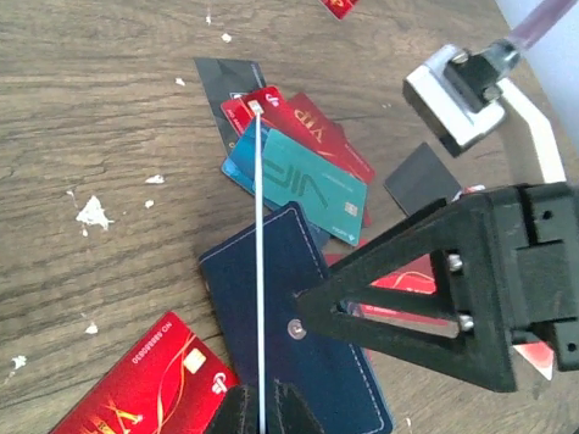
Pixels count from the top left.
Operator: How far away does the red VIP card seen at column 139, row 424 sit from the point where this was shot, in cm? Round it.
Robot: The camera is 21 centimeters from the red VIP card seen at column 139, row 424.
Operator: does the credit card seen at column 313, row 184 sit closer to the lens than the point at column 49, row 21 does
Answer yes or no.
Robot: no
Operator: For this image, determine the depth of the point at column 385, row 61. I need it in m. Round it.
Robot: Maybe 0.45 meters.
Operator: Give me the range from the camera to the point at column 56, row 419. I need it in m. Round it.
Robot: I'd estimate 0.19 meters.
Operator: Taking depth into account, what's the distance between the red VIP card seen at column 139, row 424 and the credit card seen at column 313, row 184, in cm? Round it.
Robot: Straight line: 19 centimeters.
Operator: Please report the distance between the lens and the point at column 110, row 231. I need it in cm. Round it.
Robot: 24 centimeters from the camera.
